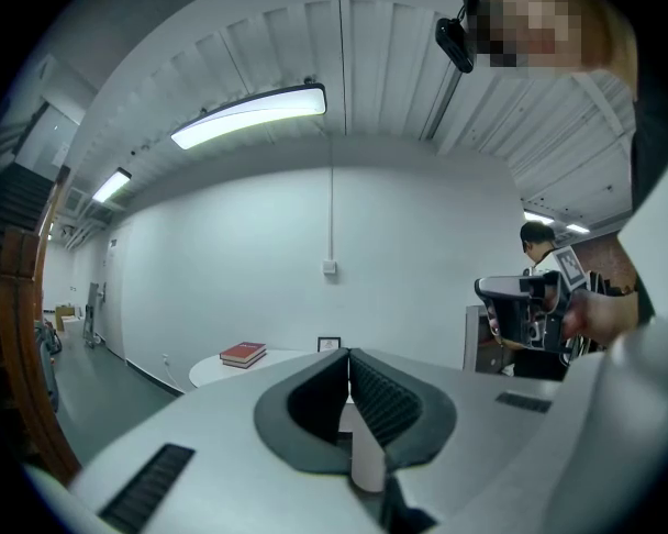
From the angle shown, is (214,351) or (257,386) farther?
(214,351)

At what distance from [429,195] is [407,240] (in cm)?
46.4

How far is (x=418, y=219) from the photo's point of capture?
1.15 m

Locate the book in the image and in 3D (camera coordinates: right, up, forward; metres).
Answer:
(244, 353), at (-0.512, -0.487, 0.821)

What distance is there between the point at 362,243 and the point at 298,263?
1.565ft

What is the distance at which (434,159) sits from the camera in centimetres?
123.0

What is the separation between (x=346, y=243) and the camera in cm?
117.1

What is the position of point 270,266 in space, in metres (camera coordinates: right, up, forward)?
(-0.469, 0.005, 1.195)

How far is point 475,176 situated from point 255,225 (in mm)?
2055

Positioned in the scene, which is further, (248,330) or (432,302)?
(248,330)

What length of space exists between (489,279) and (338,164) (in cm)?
143.2

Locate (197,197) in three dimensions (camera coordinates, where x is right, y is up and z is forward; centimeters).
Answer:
(-142.7, 72.5, 139.2)

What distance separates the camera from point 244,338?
1.13m

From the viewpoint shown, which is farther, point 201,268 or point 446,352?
point 201,268

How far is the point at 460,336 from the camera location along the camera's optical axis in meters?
0.99

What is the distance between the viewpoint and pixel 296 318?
112.1 cm

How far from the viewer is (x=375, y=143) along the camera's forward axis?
130.1cm

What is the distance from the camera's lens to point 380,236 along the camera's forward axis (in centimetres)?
115.7
